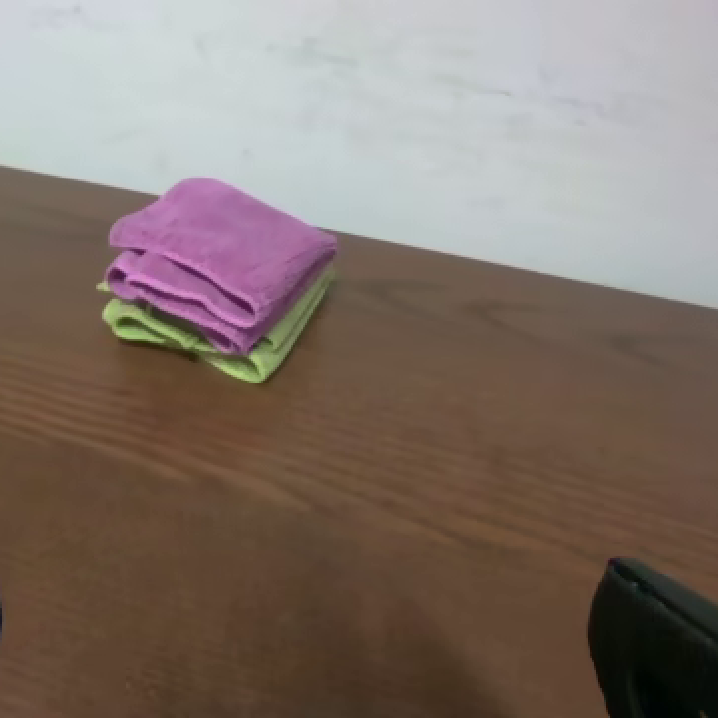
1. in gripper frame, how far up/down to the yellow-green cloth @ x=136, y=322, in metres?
0.088 m down
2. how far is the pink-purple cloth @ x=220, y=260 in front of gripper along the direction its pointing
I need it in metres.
0.302 m
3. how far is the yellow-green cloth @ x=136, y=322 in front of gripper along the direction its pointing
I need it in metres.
0.310 m
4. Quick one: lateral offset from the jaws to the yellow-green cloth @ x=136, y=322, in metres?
0.098 m to the left
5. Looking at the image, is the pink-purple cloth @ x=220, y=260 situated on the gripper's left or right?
left
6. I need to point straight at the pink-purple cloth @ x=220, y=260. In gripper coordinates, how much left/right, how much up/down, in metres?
0.042 m to the left and 0.045 m down
